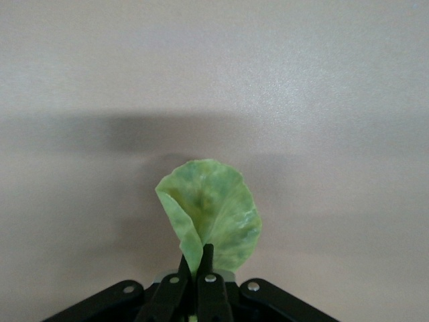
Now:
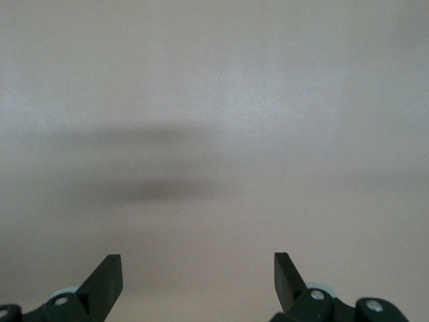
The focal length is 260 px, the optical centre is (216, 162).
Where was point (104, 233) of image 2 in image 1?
[27, 248]
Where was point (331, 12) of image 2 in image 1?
out of view
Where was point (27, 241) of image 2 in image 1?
out of view
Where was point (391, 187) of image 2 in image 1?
out of view
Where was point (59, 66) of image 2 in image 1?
out of view
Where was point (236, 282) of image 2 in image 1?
out of view
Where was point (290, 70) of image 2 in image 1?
out of view
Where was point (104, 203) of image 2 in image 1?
[25, 184]
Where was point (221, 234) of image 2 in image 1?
[279, 263]
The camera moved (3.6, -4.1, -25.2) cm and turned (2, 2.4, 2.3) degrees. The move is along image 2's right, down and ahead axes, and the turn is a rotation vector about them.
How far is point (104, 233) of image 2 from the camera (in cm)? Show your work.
Same point in image 1: (27, 248)
Lens distortion: small
With the camera's turn undone = (27, 248) rotated by (-2, -2.4, -2.3) degrees = (11, 269)
Shift in x = 11 - 104 = -93 px
Pixels from centre = 11 - 216 = -205 px
Depth = (focal length * move right - pixels from centre * move ahead) / shift = (260 * 3.6 - (-205) * (-25.2)) / (-93) = (936 - 5166) / (-93) = -4230 / (-93) = 45.5 cm
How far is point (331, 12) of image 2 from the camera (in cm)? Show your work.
Same point in image 1: out of view, so can't triangulate
Estimated depth: about 40.9 cm
